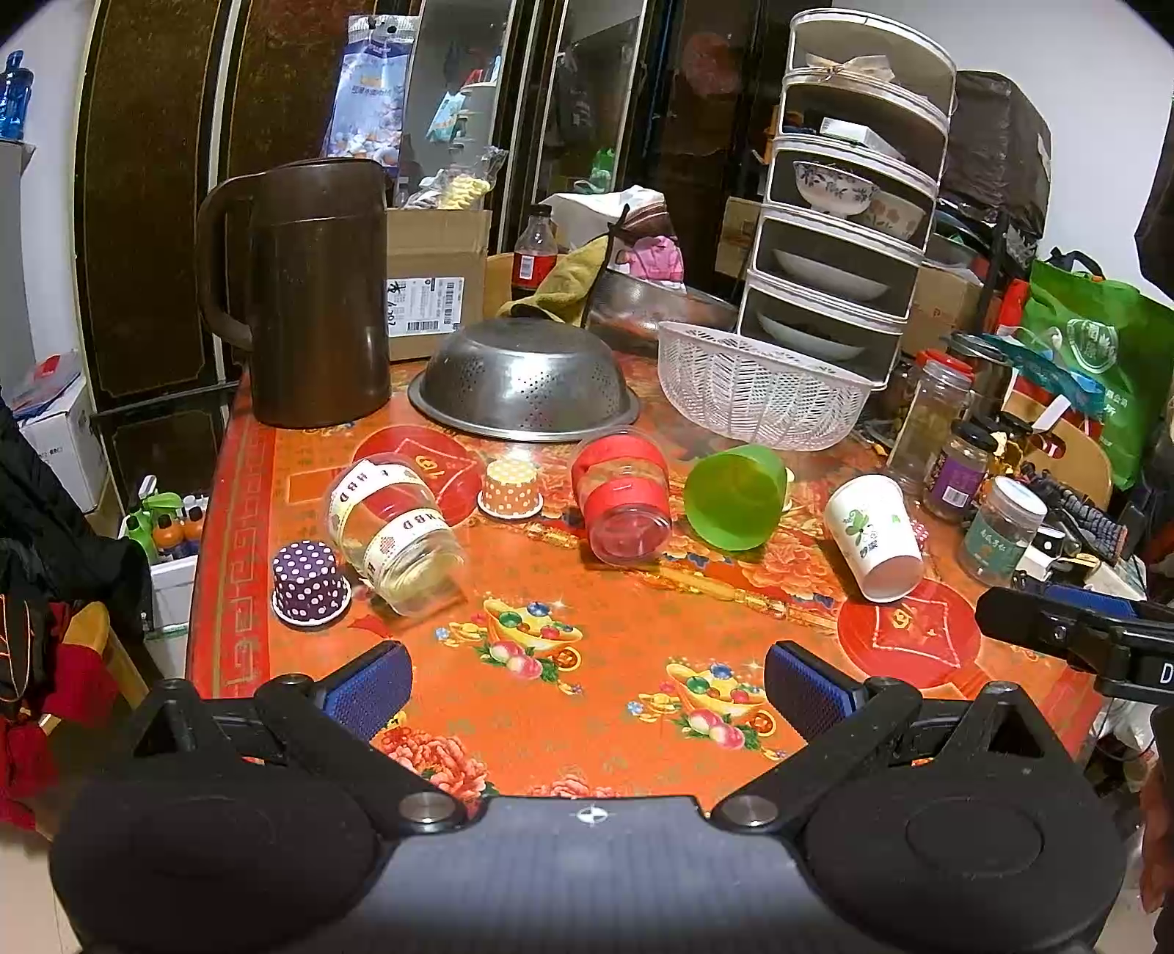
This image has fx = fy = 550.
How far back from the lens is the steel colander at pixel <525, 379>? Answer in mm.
500
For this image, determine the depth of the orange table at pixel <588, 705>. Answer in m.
0.271
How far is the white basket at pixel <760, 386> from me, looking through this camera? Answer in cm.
46.3
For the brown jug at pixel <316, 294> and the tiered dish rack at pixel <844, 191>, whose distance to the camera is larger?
tiered dish rack
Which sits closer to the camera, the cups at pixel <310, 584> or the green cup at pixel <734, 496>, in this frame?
cups
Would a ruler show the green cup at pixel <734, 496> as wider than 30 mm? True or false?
True.
